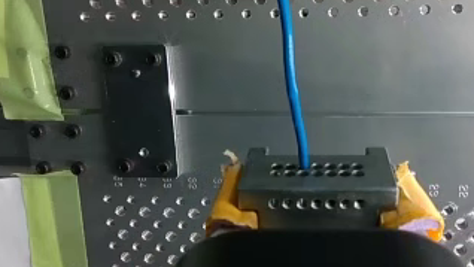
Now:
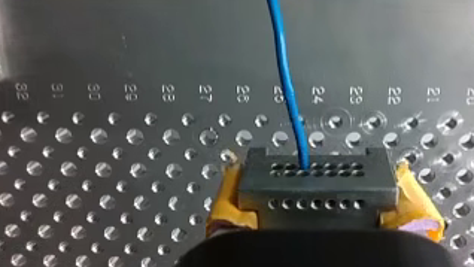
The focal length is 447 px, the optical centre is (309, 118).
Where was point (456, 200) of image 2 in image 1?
out of view
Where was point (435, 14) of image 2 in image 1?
out of view
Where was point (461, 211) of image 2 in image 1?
out of view
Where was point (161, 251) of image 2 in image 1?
out of view
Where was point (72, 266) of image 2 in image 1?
out of view
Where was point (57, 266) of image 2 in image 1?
out of view
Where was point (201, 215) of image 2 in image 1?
out of view
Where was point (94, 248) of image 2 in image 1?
out of view
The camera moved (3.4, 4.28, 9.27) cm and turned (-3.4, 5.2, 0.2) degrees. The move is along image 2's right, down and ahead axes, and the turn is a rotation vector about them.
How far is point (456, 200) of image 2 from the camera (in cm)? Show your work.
Same point in image 1: out of view, so can't triangulate
Depth by eye ≈ 24.9 cm
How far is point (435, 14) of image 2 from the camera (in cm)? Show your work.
Same point in image 1: out of view, so can't triangulate
Depth by eye ≈ 22.2 cm
